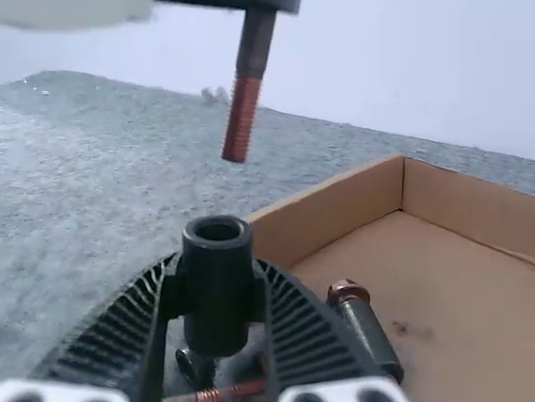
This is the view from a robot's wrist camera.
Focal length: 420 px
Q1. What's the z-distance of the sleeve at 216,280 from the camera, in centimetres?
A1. Roughly 11.0cm.

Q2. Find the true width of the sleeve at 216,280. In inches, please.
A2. Probably around 0.8in.

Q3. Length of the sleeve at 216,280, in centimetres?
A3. 4.0cm.

